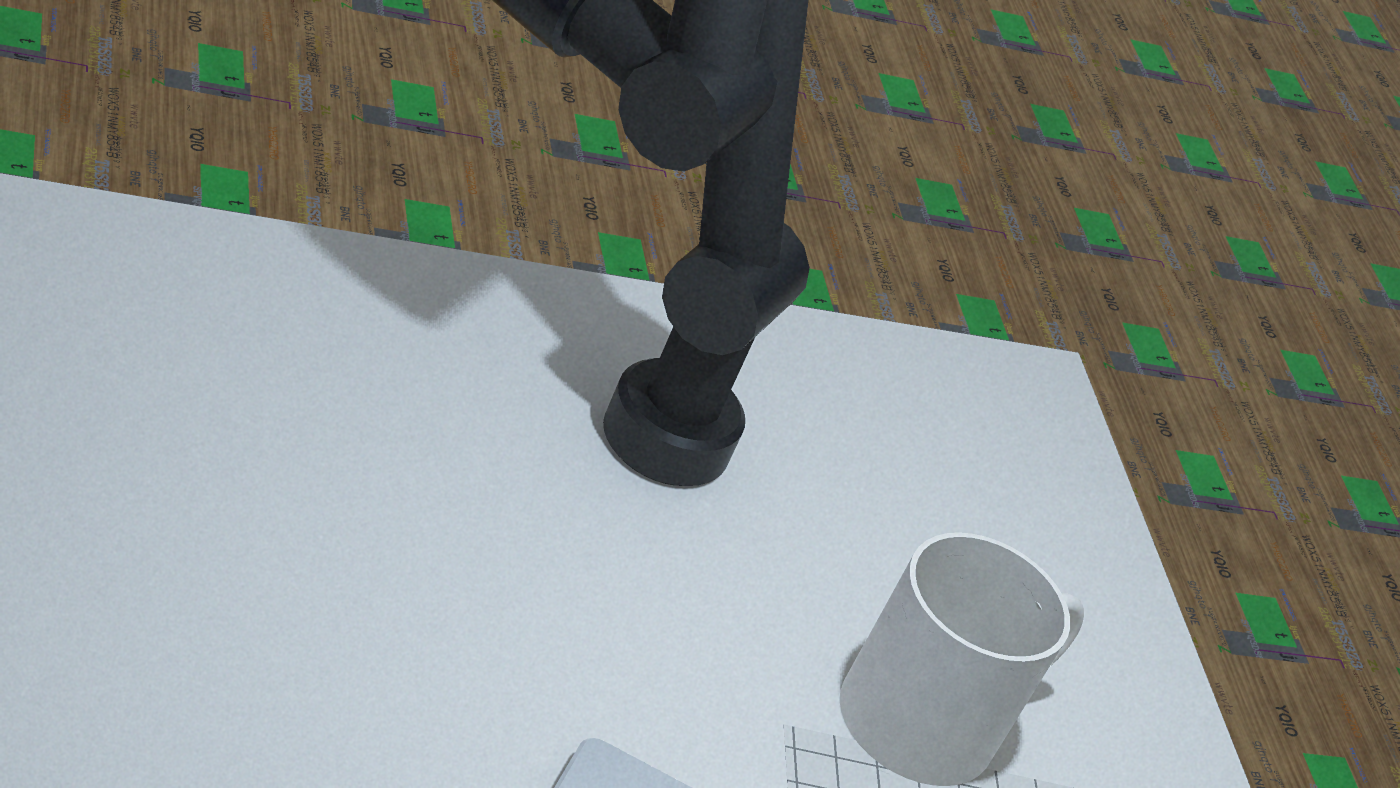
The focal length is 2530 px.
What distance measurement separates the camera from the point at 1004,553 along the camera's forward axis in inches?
50.84

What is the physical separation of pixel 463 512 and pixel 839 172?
1.874 meters

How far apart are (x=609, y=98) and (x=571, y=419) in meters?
1.727

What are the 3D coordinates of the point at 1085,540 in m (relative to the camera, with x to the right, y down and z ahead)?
(0.225, 0.086, 1.477)

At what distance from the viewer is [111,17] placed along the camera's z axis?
286.8cm

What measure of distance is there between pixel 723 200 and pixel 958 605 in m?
0.244

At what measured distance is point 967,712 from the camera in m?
1.249

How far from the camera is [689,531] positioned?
53.82 inches

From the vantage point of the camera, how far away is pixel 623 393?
138.2 cm

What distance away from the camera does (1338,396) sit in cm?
314.0

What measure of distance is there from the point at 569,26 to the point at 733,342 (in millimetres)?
188

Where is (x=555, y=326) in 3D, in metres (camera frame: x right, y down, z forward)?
(-0.083, -0.039, 1.460)

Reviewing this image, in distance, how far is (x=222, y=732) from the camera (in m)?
1.157

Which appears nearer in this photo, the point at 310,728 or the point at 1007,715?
the point at 310,728

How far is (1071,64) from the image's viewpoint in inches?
139.70

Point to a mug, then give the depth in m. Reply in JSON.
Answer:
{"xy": [948, 682], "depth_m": 1.239}

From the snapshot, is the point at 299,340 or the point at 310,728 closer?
the point at 310,728

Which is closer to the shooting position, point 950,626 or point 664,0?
point 950,626
